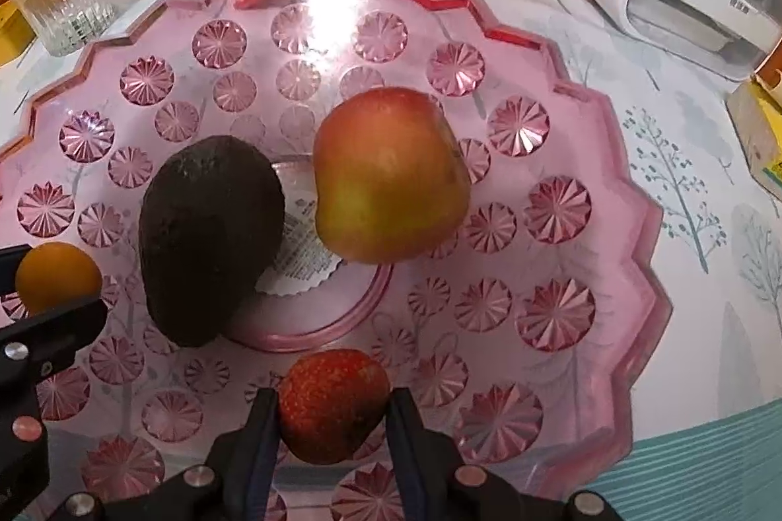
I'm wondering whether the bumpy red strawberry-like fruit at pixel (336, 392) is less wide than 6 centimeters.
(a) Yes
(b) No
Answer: a
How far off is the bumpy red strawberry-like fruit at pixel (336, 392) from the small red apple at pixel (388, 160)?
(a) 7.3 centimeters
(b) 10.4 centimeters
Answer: a
